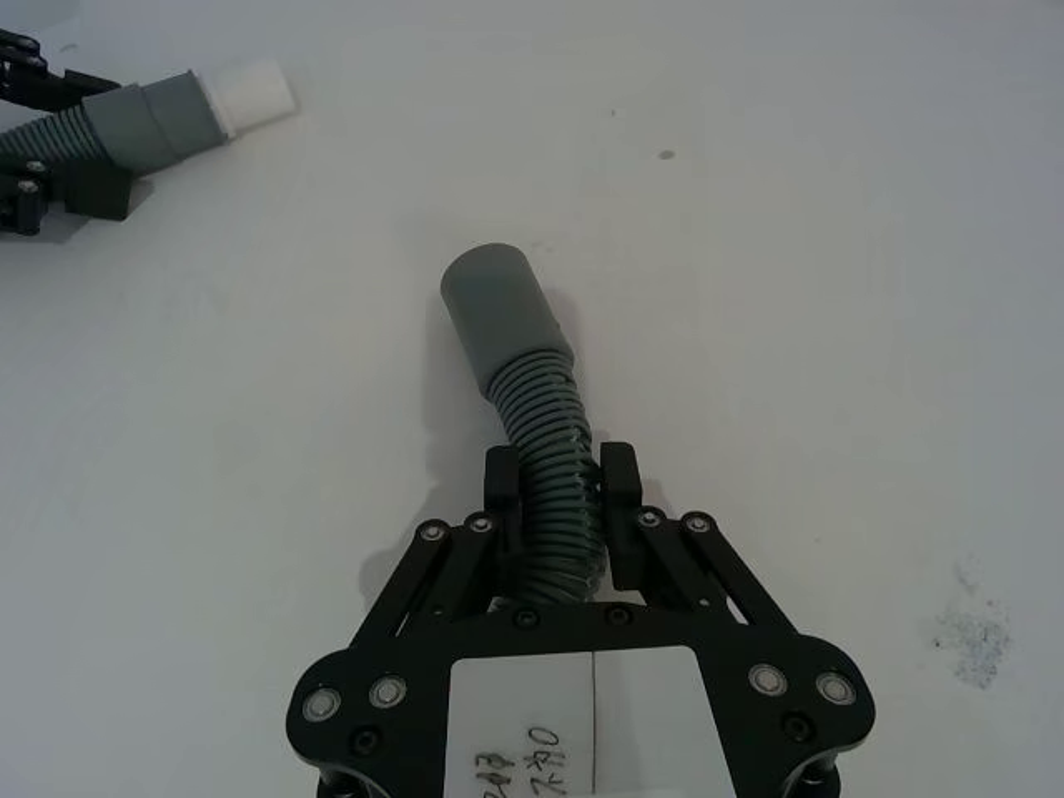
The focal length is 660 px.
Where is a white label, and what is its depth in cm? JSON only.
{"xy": [594, 715], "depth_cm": 9.7}
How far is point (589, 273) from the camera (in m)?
0.199
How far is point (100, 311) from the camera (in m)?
0.200
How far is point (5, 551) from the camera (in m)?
0.171
